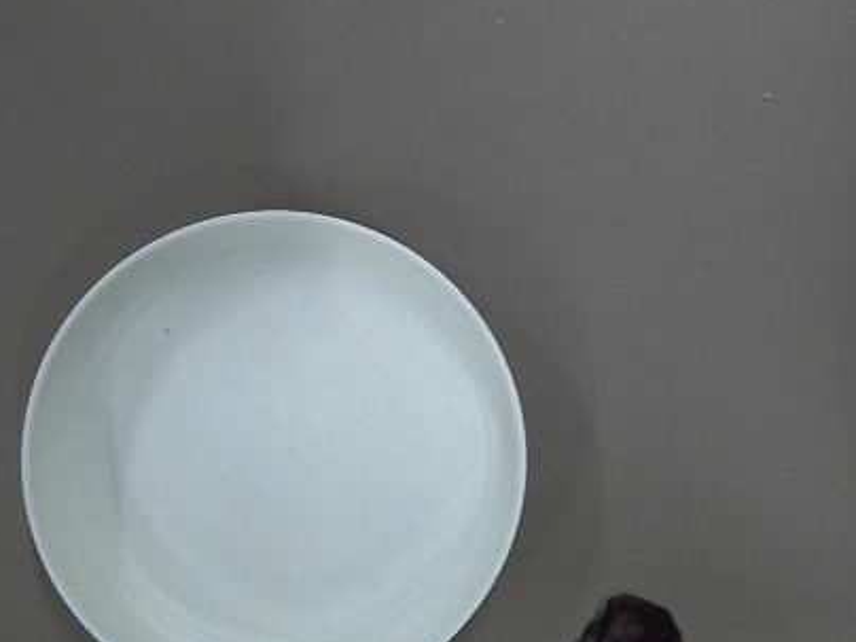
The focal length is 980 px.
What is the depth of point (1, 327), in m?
0.41
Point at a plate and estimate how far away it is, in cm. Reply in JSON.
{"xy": [274, 435], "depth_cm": 41.1}
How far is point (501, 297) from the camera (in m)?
0.42
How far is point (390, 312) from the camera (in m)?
0.41
